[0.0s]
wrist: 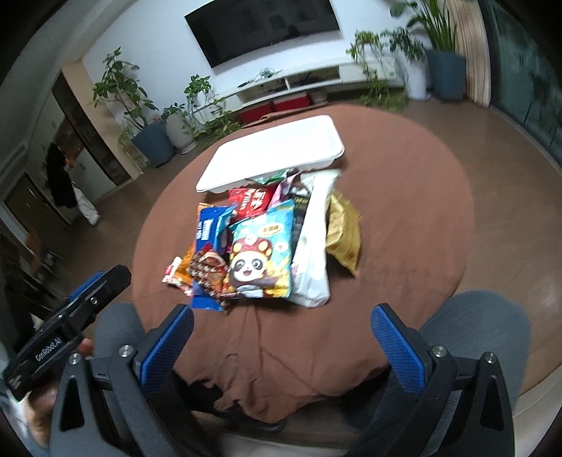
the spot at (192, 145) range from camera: 2.23 m
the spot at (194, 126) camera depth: 2.17 m
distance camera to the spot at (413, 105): 1.45 m
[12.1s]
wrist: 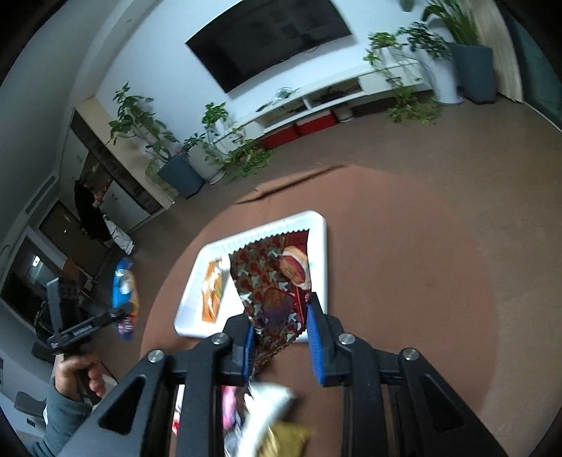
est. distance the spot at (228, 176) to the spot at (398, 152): 1.84 m
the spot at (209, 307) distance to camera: 0.32 m
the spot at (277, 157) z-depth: 2.01 m
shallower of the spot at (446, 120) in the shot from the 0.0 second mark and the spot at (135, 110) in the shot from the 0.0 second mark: the spot at (446, 120) in the shot from the 0.0 second mark
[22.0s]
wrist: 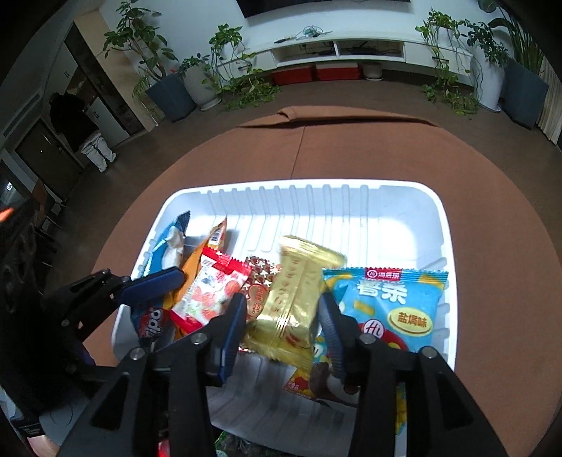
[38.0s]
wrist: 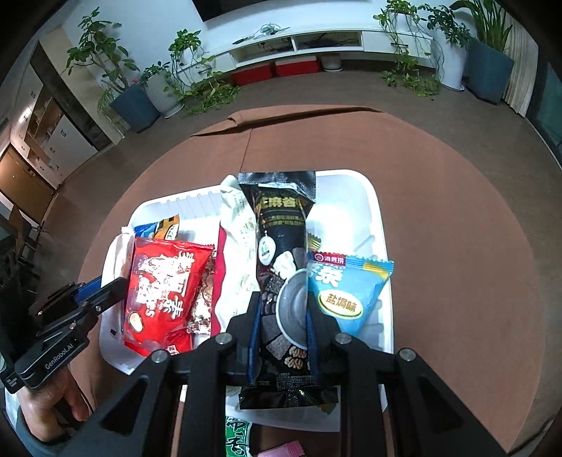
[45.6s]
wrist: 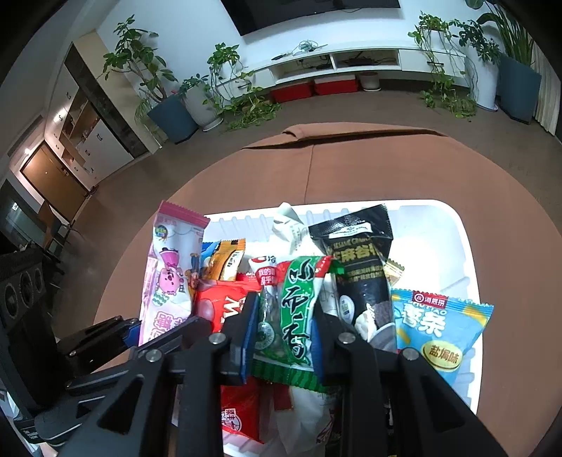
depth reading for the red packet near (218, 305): 0.13 m
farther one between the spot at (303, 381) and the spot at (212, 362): the spot at (303, 381)
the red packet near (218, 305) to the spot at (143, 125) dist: 2.99 m
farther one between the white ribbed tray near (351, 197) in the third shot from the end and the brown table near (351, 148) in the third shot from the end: the brown table
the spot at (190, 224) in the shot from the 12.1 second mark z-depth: 2.06 m
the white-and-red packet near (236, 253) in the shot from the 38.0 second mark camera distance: 0.13 m
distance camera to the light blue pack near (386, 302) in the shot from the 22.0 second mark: 0.11 m
